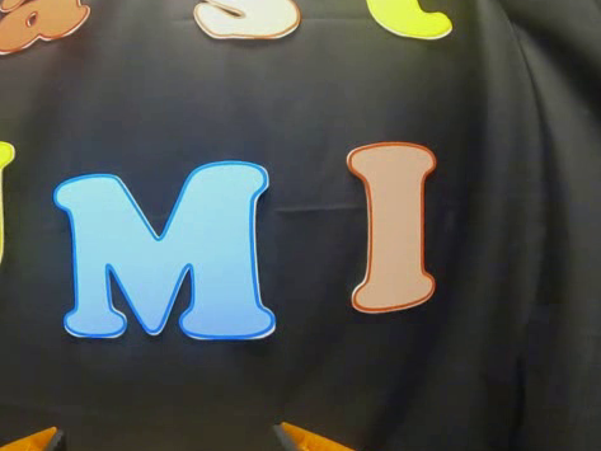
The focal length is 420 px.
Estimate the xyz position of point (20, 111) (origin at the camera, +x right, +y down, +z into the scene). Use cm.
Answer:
(-45.4, -24.0, 54.9)

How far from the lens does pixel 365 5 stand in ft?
2.217

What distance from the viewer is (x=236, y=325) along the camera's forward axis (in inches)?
23.24

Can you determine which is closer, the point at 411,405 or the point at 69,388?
the point at 69,388

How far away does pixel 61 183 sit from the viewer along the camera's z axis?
0.557m

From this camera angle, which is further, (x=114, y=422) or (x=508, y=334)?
(x=508, y=334)

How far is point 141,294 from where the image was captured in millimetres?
567

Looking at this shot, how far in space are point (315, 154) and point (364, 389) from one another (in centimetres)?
44.1

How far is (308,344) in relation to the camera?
0.616m

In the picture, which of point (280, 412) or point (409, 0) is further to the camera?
point (409, 0)

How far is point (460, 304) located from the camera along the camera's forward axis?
0.670m

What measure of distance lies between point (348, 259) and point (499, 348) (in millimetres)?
379

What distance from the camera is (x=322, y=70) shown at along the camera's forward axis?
0.645 m

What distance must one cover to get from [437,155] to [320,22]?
0.328 m

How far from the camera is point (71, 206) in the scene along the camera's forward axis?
554 millimetres

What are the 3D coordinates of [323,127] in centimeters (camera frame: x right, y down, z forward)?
(4.3, -17.4, 63.4)

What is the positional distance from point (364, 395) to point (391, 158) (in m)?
0.443

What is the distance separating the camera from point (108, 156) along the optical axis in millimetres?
574

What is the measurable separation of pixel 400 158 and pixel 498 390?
534 millimetres

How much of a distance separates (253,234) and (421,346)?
1.189ft

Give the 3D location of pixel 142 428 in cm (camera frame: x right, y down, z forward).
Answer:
(-24.3, 39.2, 56.7)
